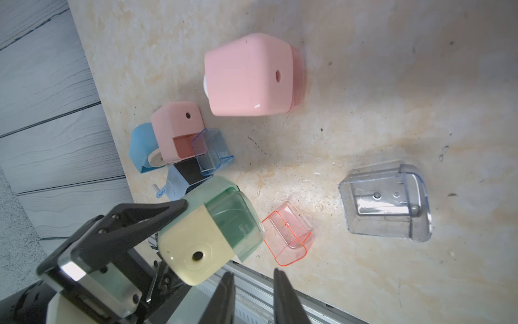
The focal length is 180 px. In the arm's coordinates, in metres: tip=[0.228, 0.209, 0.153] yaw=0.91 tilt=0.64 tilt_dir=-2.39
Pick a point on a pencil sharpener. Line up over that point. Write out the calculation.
Pencil sharpener: pixel (191, 252)
Where the gripper would land: (332, 182)
Error right in the picture ~ -0.067 m
Error up in the picture ~ -0.027 m
Picture right, in the arm's axes = (cos(yaw), sin(yaw)) = (cos(0.91), sin(0.91)) = (0.614, 0.790)
Picture up, in the arm's axes = (-sin(yaw), cos(yaw)) = (-0.790, 0.614)
Move = error right * picture right + error up * picture up = -0.067 * (0.614, 0.790) + (-0.027) * (-0.790, 0.614) = (-0.020, -0.070) m
Goal = tip + move = (0.228, 0.209) + (-0.020, -0.070) = (0.208, 0.139) m
Length of the move = sqrt((-0.020)**2 + (-0.070)**2) = 0.073 m
Lined up to begin with (within 0.02 m)? 0.073 >= 0.02, so no
